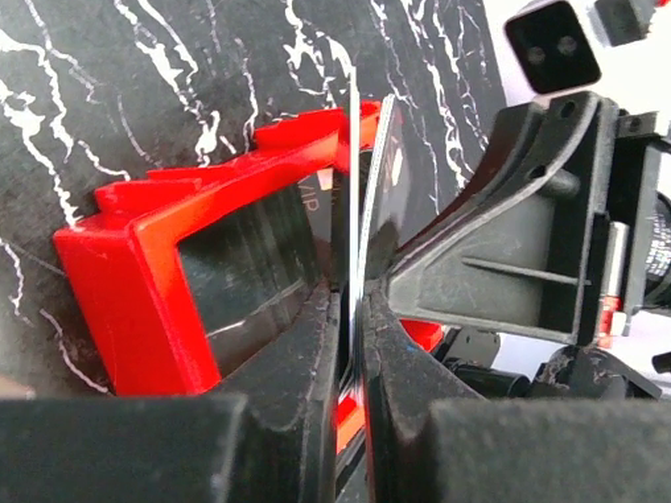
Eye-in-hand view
| depth reading for the surface at (40,420) | 0.03 m |
| depth reading for the surface at (418,213) | 0.42 m |
| depth reading for the surface at (575,387) | 0.37 m |
